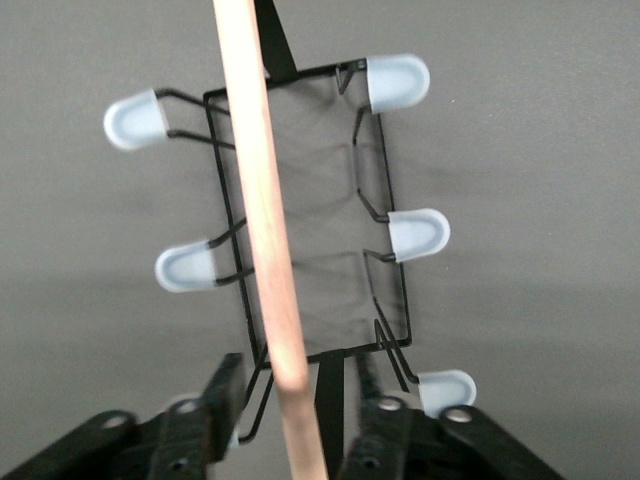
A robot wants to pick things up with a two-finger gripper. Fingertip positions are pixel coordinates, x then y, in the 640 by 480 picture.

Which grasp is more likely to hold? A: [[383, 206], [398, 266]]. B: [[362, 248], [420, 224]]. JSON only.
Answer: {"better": "A", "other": "finger_hits_object"}

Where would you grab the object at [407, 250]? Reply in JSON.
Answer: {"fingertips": [[399, 195], [419, 267]]}

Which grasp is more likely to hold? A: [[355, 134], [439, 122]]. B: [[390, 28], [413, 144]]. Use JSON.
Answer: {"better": "B", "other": "slips"}

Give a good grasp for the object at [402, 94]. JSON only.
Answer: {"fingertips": [[350, 95], [436, 83]]}

